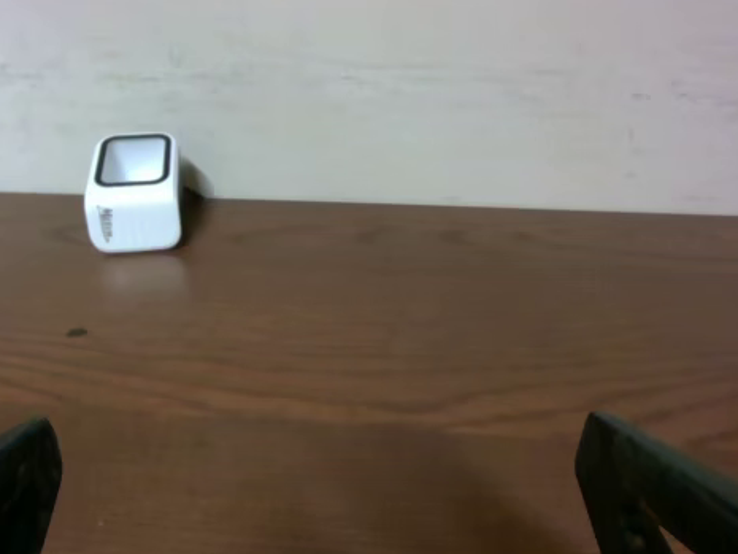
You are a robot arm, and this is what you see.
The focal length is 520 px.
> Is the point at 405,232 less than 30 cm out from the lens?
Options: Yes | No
No
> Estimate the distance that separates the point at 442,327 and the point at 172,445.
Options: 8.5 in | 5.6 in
8.5 in
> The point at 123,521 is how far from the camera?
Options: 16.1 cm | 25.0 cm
25.0 cm
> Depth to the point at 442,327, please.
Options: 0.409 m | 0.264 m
0.409 m
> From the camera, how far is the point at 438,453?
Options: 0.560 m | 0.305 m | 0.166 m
0.305 m
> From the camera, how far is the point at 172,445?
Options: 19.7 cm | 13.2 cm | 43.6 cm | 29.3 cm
29.3 cm
